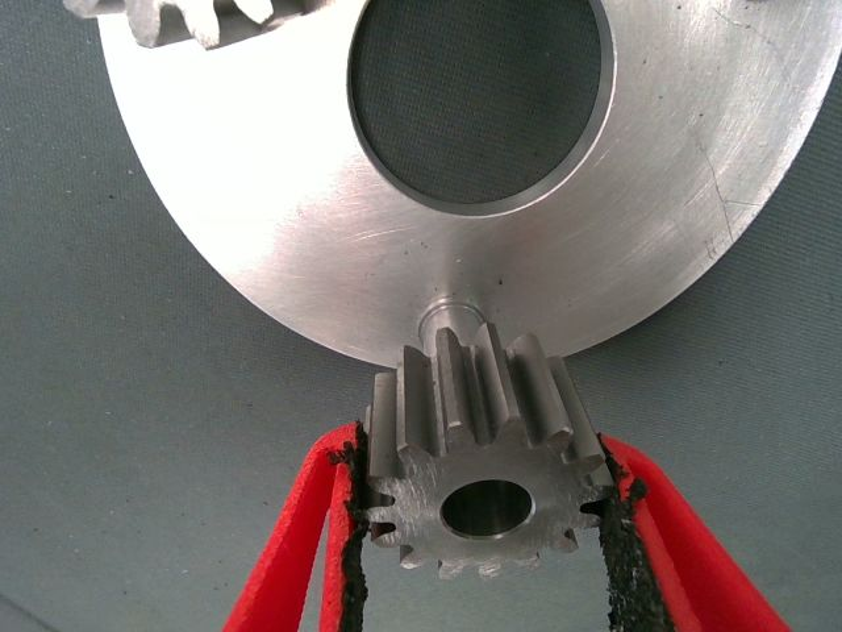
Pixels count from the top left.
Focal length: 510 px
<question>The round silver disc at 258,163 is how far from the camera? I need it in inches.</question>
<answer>4.1 in</answer>
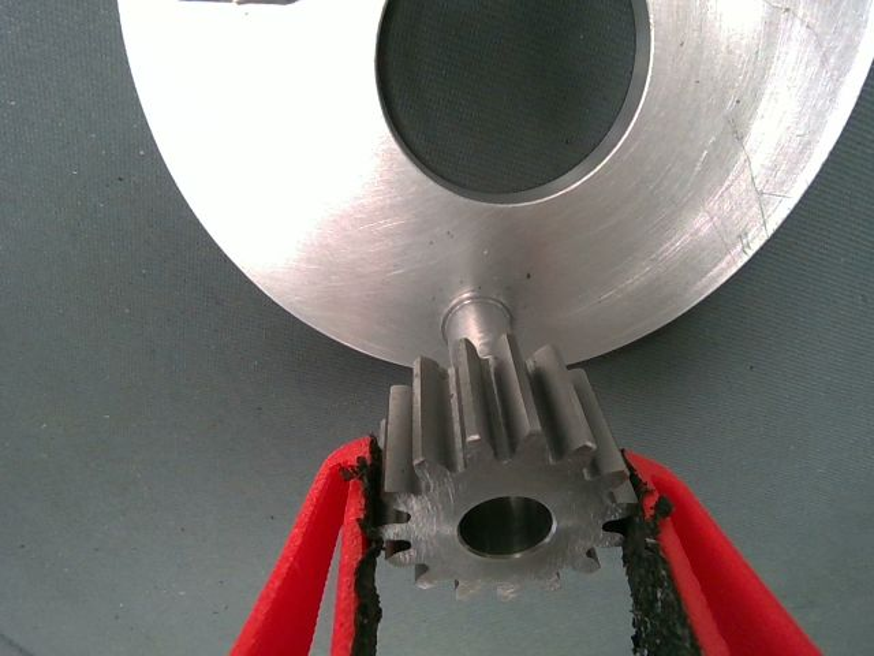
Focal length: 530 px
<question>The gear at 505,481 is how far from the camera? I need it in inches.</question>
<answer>3.1 in</answer>
